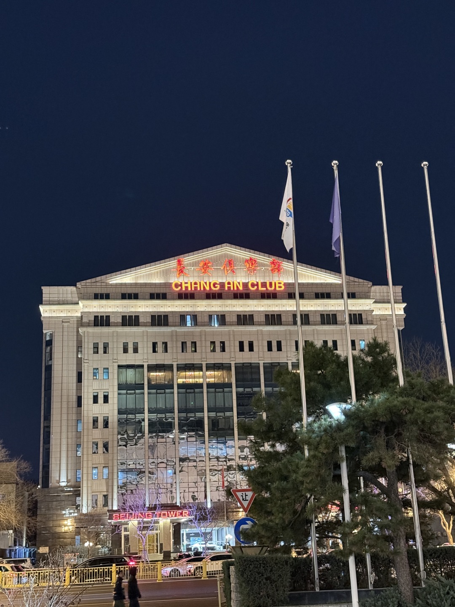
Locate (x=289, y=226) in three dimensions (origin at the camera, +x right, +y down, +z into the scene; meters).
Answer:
(2.30, -2.89, 25.95)

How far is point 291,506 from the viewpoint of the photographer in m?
20.3

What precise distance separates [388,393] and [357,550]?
4.49 metres

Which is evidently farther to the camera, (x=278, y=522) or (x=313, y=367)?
(x=313, y=367)

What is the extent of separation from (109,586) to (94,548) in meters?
45.2

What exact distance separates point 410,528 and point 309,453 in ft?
19.1

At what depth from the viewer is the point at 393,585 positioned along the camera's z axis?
68.3 feet

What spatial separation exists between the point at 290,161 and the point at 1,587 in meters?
17.2

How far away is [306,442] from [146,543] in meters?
63.3

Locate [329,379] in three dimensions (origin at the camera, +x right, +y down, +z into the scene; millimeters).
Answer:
(3653, 2704, 24859)

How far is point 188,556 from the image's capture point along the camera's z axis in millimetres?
58906

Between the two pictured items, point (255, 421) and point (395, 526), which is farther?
point (255, 421)

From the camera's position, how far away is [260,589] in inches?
782

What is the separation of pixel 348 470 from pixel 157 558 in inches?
1819

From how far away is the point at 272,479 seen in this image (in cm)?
2234

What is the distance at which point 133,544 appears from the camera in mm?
79312

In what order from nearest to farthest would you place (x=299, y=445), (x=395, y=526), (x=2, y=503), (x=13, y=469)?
(x=395, y=526)
(x=299, y=445)
(x=2, y=503)
(x=13, y=469)

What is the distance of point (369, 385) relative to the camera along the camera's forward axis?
2525cm

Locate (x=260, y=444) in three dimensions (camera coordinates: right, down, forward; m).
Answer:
(1.23, 5.17, 25.50)

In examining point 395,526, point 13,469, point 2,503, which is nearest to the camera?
point 395,526

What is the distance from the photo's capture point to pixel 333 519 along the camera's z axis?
24750mm

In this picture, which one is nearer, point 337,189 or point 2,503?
point 337,189

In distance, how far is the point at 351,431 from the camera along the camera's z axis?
18984 millimetres
